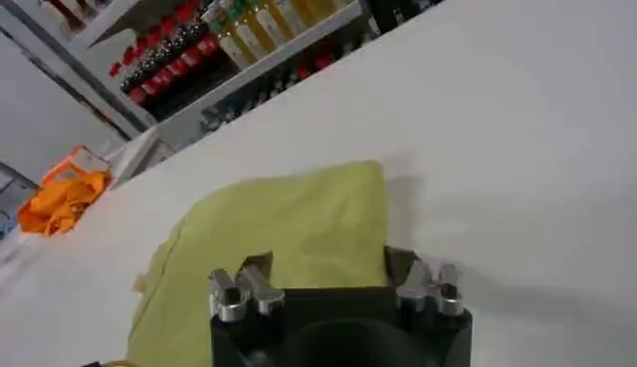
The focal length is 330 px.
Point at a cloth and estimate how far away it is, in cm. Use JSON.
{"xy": [50, 213], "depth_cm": 82.6}
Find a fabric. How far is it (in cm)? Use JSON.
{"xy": [313, 216], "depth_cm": 28.8}
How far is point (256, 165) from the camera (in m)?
0.428
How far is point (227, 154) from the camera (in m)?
0.503
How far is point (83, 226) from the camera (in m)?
0.692
